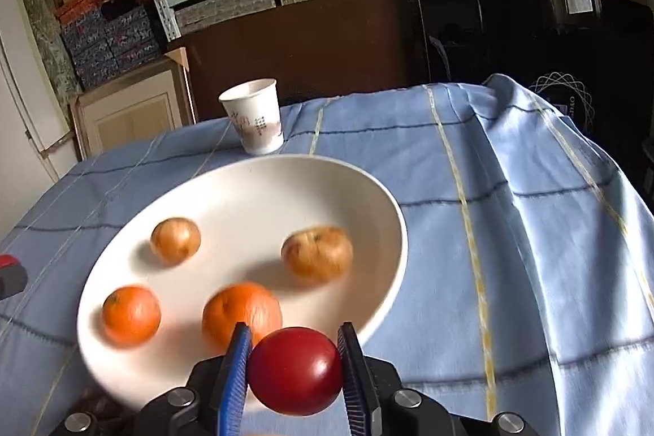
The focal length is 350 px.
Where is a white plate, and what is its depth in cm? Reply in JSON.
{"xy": [244, 207], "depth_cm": 32.9}
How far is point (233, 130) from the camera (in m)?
0.513
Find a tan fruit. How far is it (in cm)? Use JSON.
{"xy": [320, 253], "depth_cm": 21.6}
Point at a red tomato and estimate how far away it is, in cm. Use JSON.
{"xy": [294, 371], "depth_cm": 9.8}
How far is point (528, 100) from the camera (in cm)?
35.3
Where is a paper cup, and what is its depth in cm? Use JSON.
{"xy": [251, 105], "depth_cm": 38.3}
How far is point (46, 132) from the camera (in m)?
1.221
